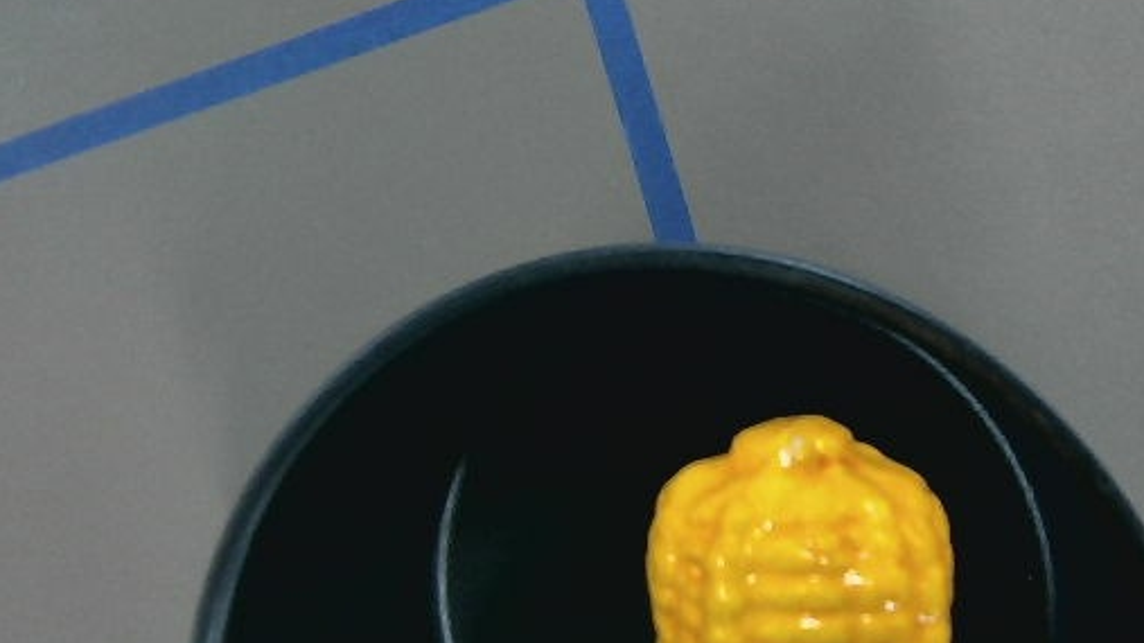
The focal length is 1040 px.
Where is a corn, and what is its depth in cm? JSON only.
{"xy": [802, 621], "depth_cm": 16.7}
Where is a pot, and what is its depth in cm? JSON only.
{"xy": [445, 599], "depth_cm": 25.0}
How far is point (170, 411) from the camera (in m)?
0.279
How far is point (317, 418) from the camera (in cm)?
18.9
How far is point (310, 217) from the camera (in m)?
0.273
